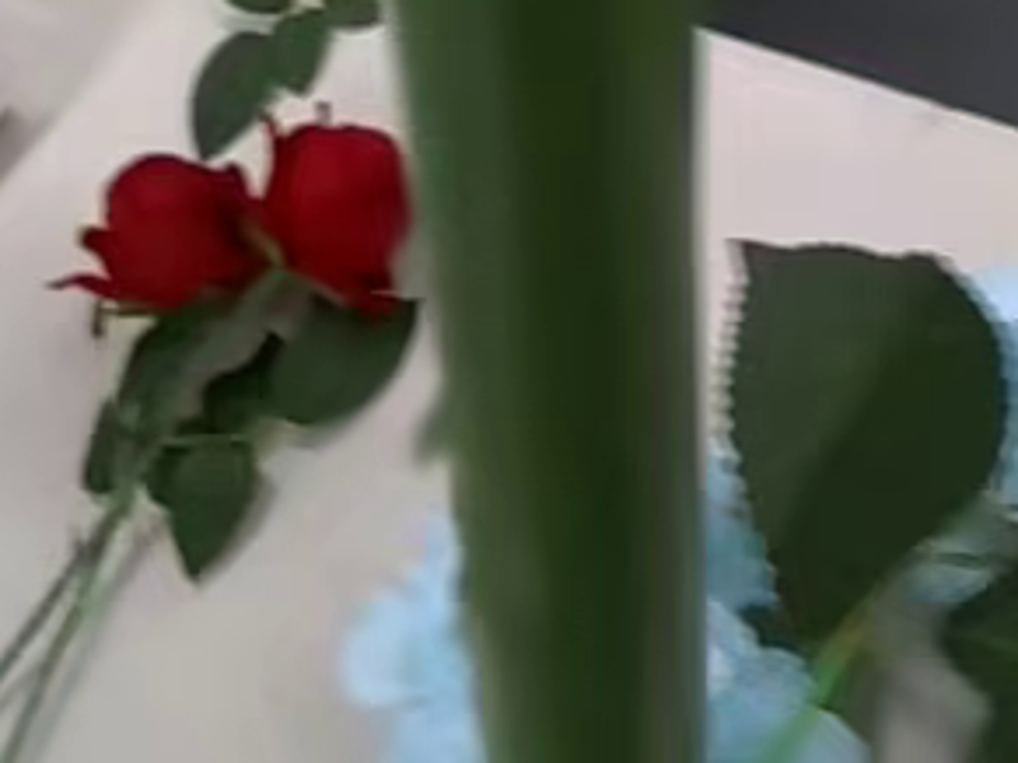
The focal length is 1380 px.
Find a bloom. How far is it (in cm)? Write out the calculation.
Position in the image: (159, 232)
Opposite edges: (107, 220), (258, 254)
Size in pixels = sqrt((258 - 107)**2 + (254 - 220)**2) = 155 px
True size ~ 6.0 cm
Depth = focal length * true size / size in pixels = 1380 * 6.0 / 155 = 53.4 cm
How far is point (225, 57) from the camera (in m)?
0.70
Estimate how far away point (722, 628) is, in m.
0.37
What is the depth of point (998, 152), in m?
0.50
